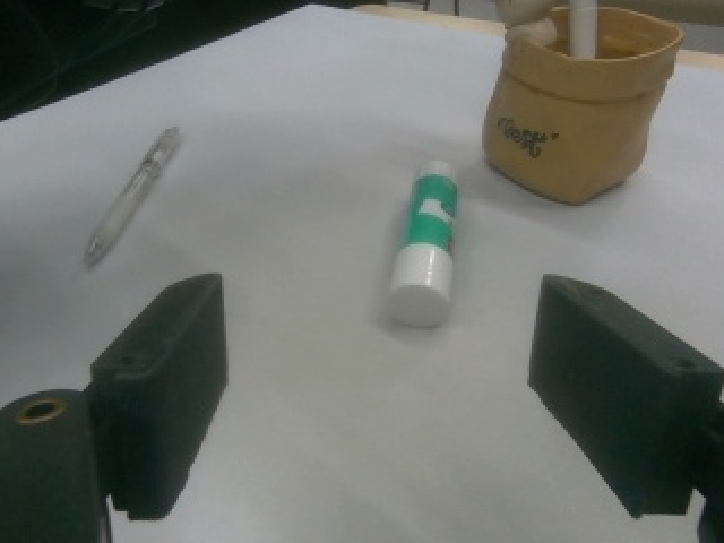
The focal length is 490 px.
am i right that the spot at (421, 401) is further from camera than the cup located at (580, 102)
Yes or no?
No.

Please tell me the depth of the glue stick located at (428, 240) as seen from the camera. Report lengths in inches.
Roughly 8.4 inches.

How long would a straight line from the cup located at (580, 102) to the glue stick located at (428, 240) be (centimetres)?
Roughly 9.8 centimetres.

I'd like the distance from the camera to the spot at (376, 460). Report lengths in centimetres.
Roughly 16.9 centimetres.

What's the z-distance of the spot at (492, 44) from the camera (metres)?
Roughly 0.459 metres.

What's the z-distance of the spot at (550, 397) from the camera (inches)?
Roughly 3.8 inches.

